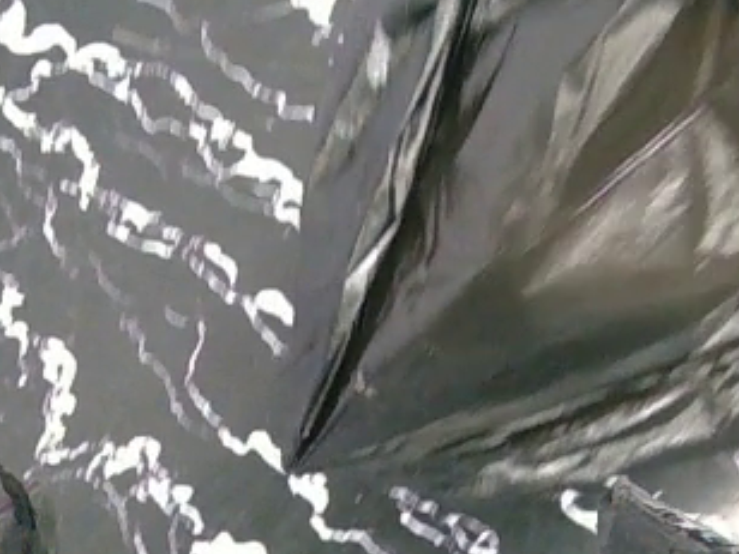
the point at (188, 449) range from camera: 46.4 centimetres
nearest pick (the point at (53, 205), the point at (550, 73)): The point at (550, 73)
estimated 3D distance, the point at (188, 56) to the point at (185, 428): 21.4 centimetres
the point at (243, 509) range from camera: 44.7 centimetres
deeper object, the point at (188, 56) vs the point at (185, 428): The point at (188, 56)
the point at (68, 406) distance to camera: 48.7 centimetres
